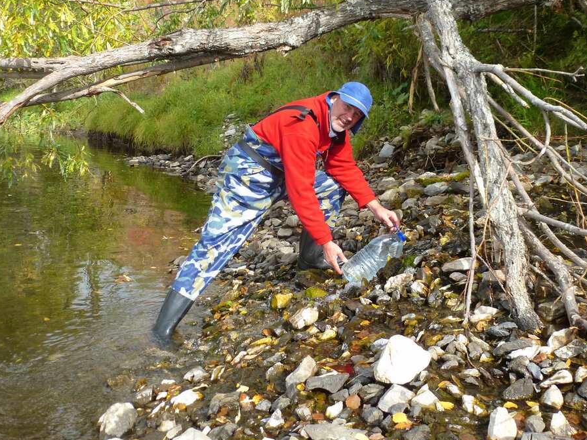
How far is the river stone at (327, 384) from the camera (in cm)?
326.0
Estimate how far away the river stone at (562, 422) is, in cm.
267.0
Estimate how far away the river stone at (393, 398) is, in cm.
298.0
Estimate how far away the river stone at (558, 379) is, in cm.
298.6
